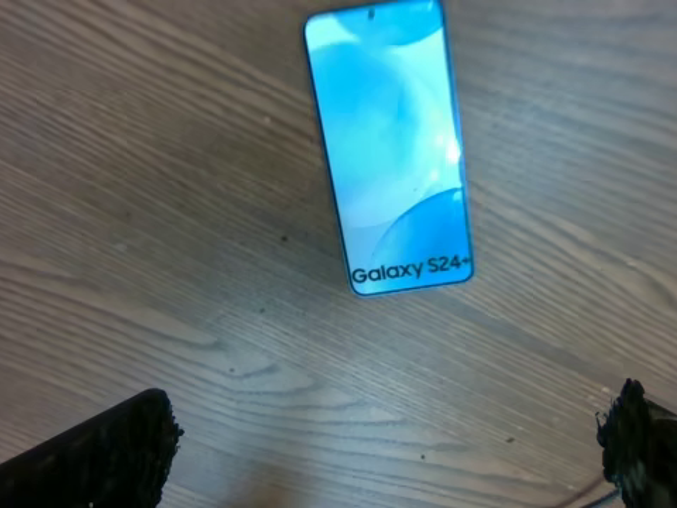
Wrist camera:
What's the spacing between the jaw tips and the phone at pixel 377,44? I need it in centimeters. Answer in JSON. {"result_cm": 20.2}
